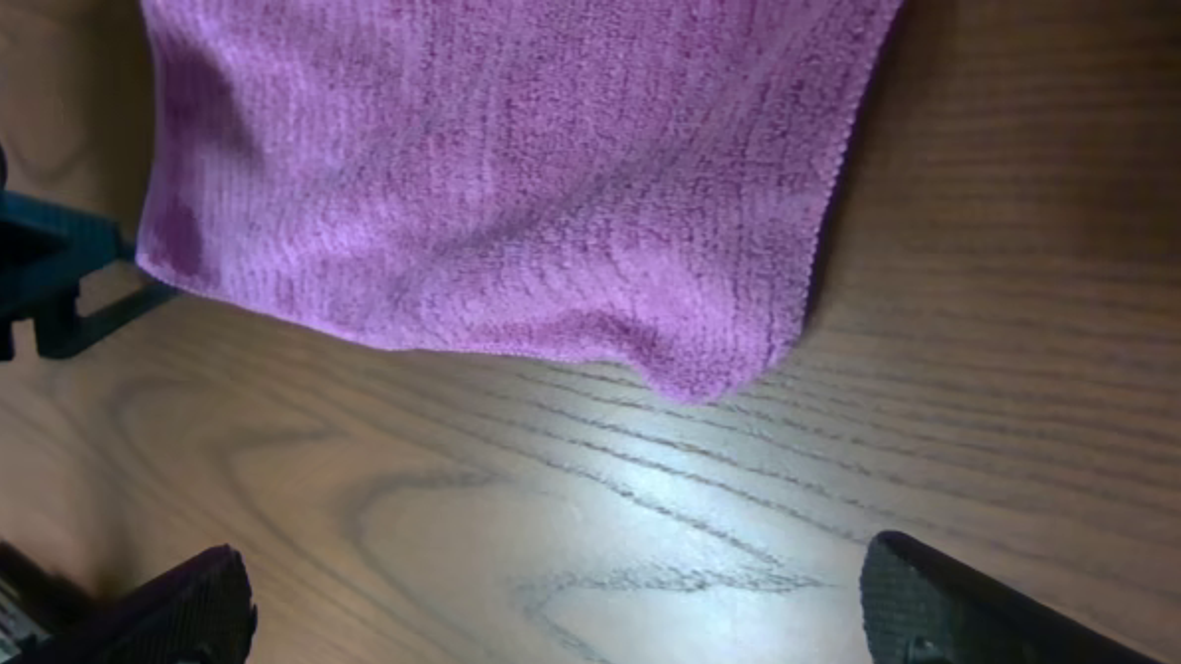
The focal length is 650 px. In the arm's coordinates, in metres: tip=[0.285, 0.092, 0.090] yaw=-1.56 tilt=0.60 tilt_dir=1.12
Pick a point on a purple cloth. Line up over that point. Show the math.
Purple cloth: at (500, 177)
Spot straight below the gripper: (734, 422)
Error right in the image ≈ -0.079 m
Error up in the image ≈ 0.071 m
Image right, in the arm's axes = (cos(yaw), sin(yaw)) = (cos(-1.56), sin(-1.56)) = (0.011, -1.000)
Image up, in the arm's axes = (-sin(yaw), cos(yaw)) = (1.000, 0.011)
Move = error right × image right + error up × image up = -0.079 × (0.011, -1.000) + 0.071 × (1.000, 0.011) = (0.070, 0.080) m
Target = tip + move = (0.285, 0.092) + (0.070, 0.080) = (0.355, 0.172) m
Distance to move = √(0.070² + 0.080²) = 0.106 m
Lined up already (within 0.02 m)? 0.106 ≥ 0.02, so no
